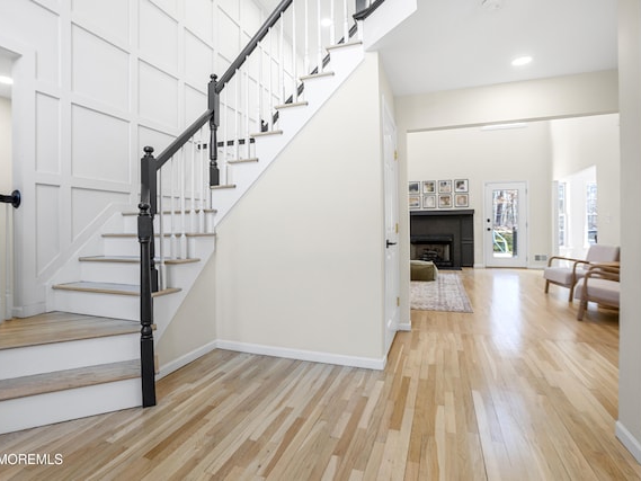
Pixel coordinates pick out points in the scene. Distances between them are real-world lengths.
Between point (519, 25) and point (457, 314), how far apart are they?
303 centimetres

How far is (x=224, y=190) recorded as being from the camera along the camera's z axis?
2.89m

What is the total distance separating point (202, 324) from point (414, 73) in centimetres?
293

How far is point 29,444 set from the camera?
159cm

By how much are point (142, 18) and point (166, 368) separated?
10.6 feet

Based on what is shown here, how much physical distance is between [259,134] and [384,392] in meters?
2.18

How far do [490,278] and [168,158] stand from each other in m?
6.77

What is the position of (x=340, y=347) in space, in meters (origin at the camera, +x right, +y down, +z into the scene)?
(0.16, 0.84, 2.60)

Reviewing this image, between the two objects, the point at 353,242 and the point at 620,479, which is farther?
the point at 353,242

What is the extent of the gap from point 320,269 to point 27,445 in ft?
6.37

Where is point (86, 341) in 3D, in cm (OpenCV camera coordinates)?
(-145, 63, 200)

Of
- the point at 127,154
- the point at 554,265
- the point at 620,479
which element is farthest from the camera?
the point at 554,265

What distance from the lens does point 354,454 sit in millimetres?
1550

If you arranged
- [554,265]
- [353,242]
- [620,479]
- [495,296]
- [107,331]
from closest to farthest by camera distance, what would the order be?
[620,479]
[107,331]
[353,242]
[495,296]
[554,265]

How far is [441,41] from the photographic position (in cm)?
254

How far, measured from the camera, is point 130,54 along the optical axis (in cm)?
301

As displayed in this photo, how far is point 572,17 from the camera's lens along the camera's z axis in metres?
2.37

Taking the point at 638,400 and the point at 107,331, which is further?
the point at 107,331

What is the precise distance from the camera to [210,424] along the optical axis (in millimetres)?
1784

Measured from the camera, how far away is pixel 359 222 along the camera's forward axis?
8.29ft

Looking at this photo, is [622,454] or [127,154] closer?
[622,454]

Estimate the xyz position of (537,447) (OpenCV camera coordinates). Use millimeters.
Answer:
(1031, 985, 1595)

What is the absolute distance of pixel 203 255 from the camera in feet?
9.04
